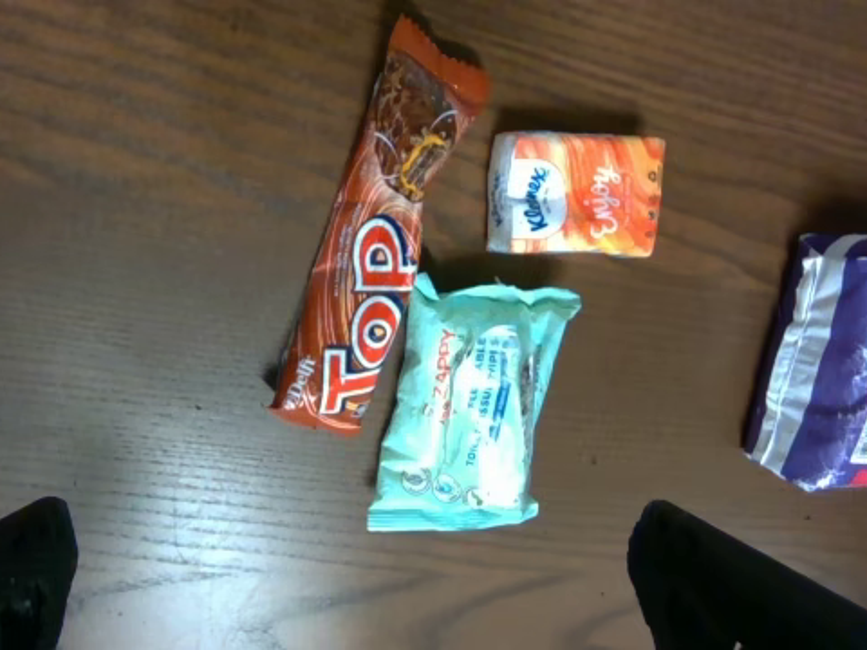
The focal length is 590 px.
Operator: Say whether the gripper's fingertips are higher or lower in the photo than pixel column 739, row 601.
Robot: Higher.
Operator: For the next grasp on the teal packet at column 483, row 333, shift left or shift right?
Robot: Right.
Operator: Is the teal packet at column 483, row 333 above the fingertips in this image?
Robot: Yes.
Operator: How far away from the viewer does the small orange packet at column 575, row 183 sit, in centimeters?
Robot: 25 cm.
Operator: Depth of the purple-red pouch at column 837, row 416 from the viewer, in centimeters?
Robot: 29 cm.
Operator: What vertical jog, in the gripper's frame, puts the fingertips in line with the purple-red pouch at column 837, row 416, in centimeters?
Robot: Down 10 cm.
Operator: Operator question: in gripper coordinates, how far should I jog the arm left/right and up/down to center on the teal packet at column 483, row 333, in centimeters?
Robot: Right 6 cm; down 4 cm.
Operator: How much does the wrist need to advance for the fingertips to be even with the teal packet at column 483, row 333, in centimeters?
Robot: 16 cm.
